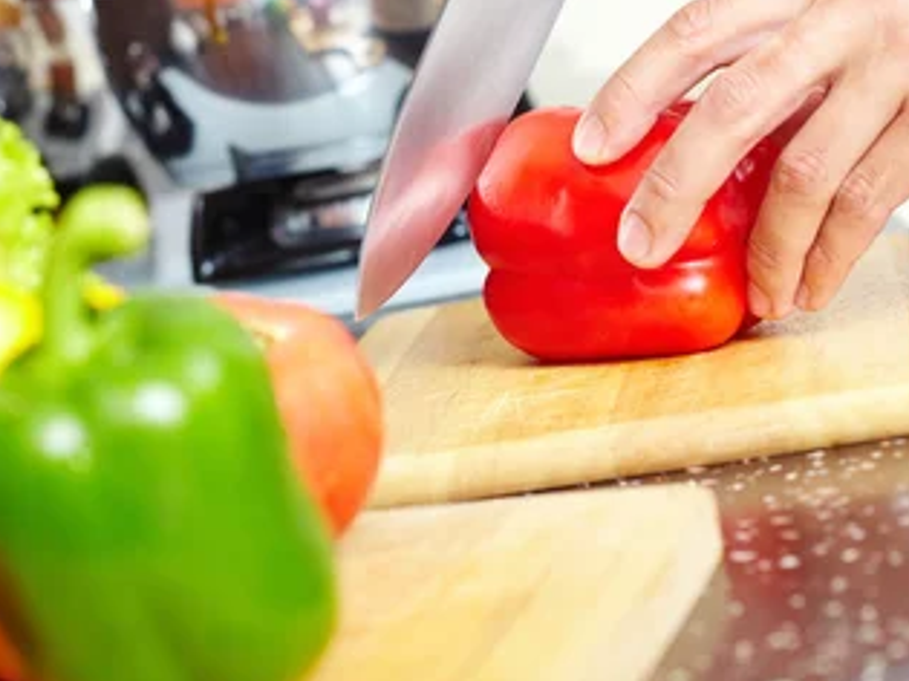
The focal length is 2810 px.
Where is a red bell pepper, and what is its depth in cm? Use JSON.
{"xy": [584, 258], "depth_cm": 96.6}
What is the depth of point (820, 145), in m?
0.925
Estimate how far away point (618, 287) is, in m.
0.957
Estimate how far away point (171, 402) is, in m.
0.626
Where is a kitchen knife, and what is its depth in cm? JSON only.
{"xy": [489, 18], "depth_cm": 93.8}
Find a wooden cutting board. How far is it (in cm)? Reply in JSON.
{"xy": [662, 405], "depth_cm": 88.0}
